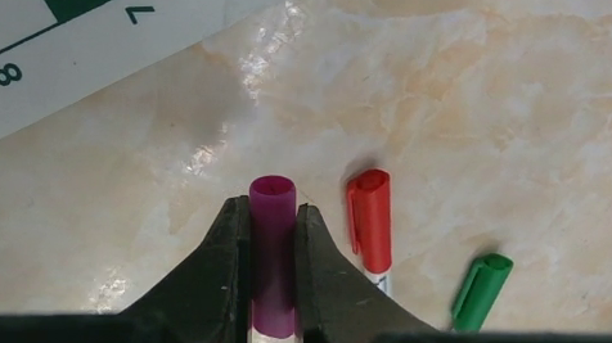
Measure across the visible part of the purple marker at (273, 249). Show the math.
Real span ≈ 4.0 cm
Edge pixels: (273, 176), (273, 337)
Span in pixels = 337 − 176 = 161 px
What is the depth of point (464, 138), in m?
0.196
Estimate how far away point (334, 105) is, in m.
0.173
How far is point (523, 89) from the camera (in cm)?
19.2
